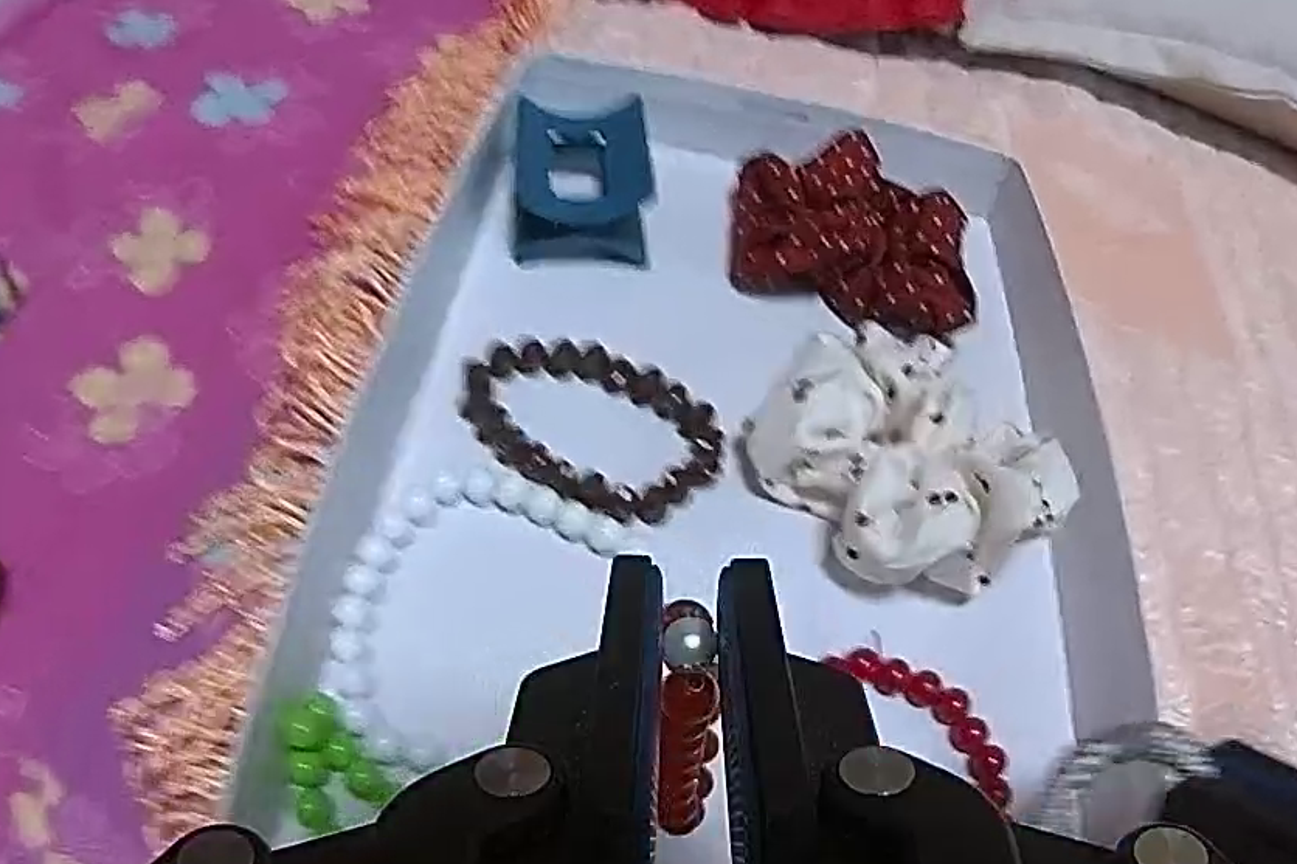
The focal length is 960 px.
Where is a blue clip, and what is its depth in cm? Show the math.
Position in the image: (551, 227)
Endpoints: (513, 180), (653, 182)
Apparent span = √((653 - 513)² + (182 - 180)²) = 140 px
Physical span ≈ 4.7 cm
Depth = focal length · physical span / apparent span = 960 · 4.7 / 140 = 32.2 cm
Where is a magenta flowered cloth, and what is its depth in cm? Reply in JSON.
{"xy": [120, 79], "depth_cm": 36.2}
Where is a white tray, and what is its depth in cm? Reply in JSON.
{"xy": [491, 597], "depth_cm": 23.7}
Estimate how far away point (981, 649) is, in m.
0.251
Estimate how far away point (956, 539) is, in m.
0.233
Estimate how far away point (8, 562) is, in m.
0.216
